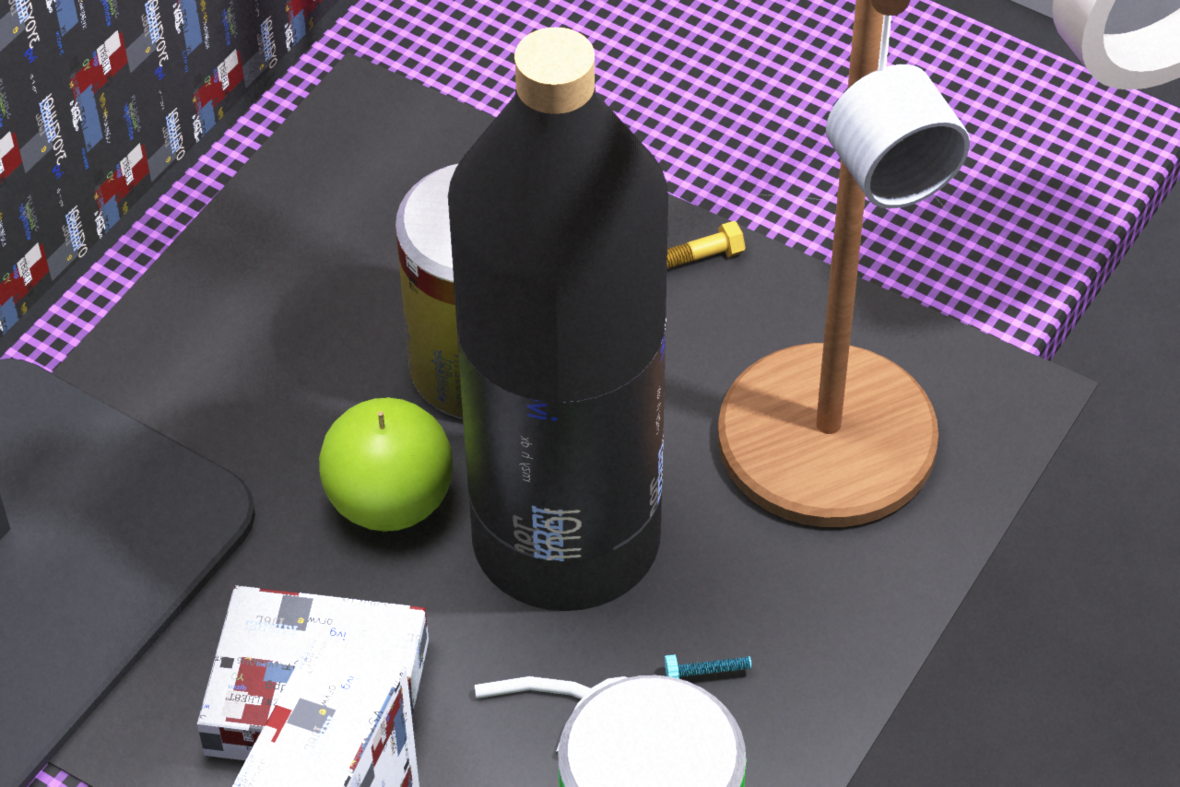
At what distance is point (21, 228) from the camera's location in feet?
3.79

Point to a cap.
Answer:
(897,136)

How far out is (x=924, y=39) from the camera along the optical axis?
1485 mm

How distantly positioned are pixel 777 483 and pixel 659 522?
0.202 ft

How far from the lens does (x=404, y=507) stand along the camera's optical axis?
4.113ft

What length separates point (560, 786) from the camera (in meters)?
1.09

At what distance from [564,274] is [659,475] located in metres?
0.18

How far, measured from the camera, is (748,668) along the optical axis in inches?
48.56

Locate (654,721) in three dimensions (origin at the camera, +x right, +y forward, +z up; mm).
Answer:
(25, 1095, -130)

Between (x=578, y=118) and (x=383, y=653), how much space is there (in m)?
0.29

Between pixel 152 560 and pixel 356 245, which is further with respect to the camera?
pixel 356 245

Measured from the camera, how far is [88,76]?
1.15m

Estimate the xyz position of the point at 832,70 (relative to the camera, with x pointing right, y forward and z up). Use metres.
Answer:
(0.129, 1.471, 0.172)

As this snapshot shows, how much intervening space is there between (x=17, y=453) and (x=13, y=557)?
0.194 ft

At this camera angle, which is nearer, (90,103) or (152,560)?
(90,103)

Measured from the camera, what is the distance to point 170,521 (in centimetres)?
128.0

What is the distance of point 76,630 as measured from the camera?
4.077ft

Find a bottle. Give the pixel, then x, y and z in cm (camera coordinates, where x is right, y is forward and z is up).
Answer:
[561, 335], at (-1.1, 110.3, 2.3)

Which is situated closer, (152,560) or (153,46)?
(153,46)
